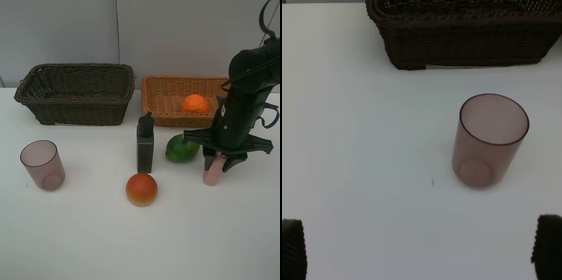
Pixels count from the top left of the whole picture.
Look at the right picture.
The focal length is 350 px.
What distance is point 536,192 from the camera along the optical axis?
0.414 metres

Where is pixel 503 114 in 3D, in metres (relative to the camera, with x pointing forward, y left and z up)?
(0.378, -0.086, 0.027)

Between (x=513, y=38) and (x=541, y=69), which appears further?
(x=541, y=69)

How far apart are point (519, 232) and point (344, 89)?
0.295m

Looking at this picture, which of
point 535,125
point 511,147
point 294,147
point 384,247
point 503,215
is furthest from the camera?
point 535,125

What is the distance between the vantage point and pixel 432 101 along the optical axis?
19.49 inches

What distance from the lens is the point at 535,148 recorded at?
455 mm

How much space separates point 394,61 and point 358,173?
193 millimetres

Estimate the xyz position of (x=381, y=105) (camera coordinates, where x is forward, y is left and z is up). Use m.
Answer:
(0.484, 0.056, 0.048)

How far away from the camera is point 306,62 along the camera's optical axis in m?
0.525

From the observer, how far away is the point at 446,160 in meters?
0.435

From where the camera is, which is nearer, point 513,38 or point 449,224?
point 449,224

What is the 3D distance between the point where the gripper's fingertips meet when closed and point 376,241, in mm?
257

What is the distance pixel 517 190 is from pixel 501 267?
0.312 ft

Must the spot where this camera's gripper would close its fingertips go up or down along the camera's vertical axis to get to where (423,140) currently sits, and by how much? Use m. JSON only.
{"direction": "up", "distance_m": 0.031}

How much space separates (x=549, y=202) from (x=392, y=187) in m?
0.179

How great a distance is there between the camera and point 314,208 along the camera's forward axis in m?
0.382

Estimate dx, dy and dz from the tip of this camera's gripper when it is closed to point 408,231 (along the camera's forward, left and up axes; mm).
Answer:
(251, 14, -66)

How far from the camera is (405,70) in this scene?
530mm

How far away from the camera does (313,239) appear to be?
36.2 centimetres

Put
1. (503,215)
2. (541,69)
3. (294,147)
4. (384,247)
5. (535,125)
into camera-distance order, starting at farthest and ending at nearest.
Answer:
(541,69), (535,125), (294,147), (503,215), (384,247)

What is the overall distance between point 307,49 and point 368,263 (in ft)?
1.142

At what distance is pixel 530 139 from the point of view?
46.4 centimetres

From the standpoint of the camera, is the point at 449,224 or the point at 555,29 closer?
the point at 449,224

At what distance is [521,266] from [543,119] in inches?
8.29

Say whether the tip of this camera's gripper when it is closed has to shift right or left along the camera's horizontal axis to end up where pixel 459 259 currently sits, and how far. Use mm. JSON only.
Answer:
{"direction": "right", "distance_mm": 39}

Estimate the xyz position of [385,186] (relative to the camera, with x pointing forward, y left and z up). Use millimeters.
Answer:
(406, 43, -54)
